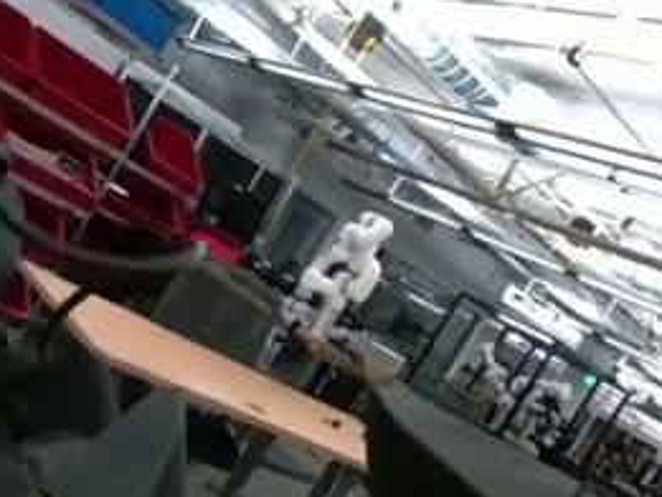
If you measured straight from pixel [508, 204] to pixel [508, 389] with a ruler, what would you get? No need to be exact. about 4 ft
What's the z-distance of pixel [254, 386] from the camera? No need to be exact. about 10 ft
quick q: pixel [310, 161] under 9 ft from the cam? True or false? false
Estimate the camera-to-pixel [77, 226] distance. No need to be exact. about 12 ft
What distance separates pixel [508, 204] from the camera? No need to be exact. about 19 ft
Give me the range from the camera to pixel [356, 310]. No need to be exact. about 13 ft
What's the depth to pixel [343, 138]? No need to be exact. about 19 ft
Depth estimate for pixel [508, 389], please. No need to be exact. about 18 ft
